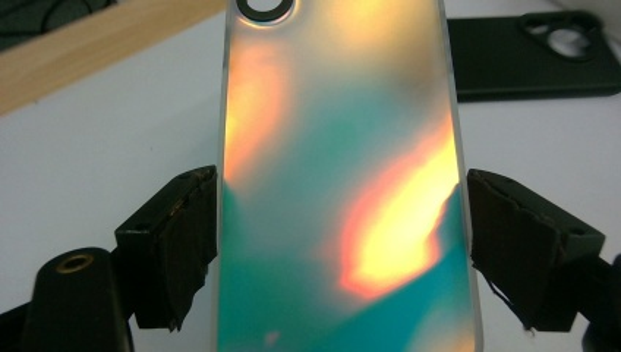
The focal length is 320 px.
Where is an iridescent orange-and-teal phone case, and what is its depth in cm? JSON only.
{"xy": [337, 182], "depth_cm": 8.8}
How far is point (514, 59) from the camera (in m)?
0.230
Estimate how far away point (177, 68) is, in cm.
24.3
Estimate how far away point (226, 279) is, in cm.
8.5
